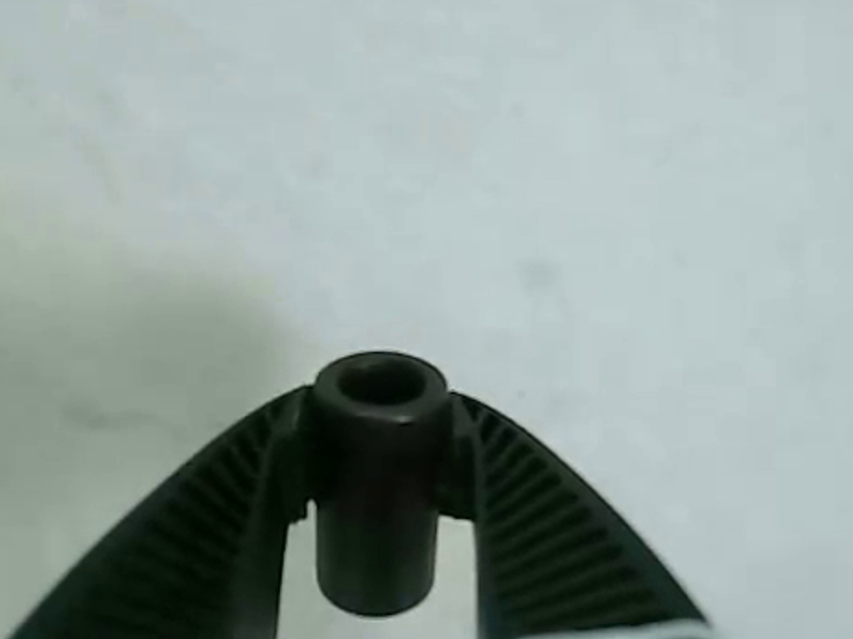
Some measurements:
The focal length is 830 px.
* **breadth of the sleeve seen at 376,501:** 2.1cm
